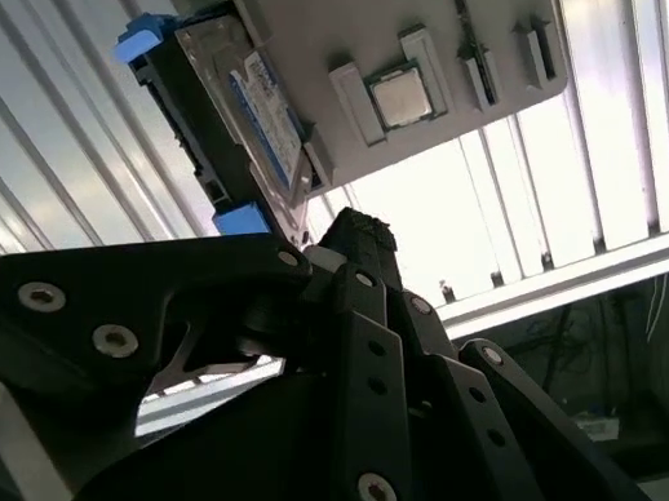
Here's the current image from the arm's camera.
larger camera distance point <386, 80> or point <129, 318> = point <386, 80>
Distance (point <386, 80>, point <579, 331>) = 132.8 cm
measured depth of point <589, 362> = 148.5 cm
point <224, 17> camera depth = 25.9 cm
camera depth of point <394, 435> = 7.4 cm
